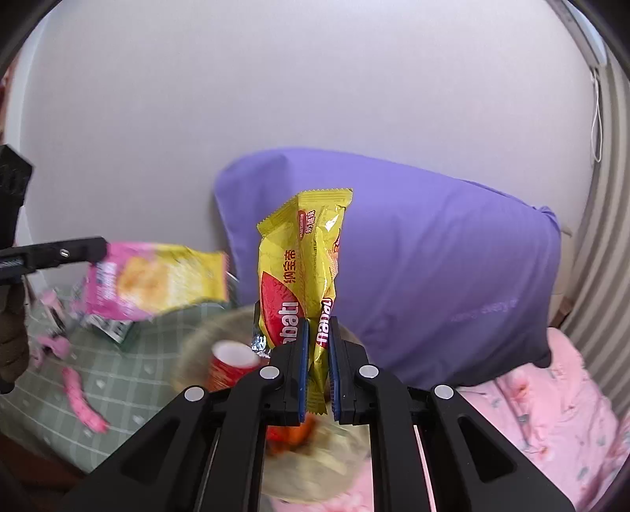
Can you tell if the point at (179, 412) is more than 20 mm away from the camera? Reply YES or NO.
YES
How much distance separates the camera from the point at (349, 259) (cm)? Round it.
I'd say 35 cm.
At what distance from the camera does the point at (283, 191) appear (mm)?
It's 352 mm away.
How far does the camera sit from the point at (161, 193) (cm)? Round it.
Around 37 cm.
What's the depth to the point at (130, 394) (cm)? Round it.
Somewhere near 26 cm.
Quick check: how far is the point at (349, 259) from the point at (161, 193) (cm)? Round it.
About 36 cm.
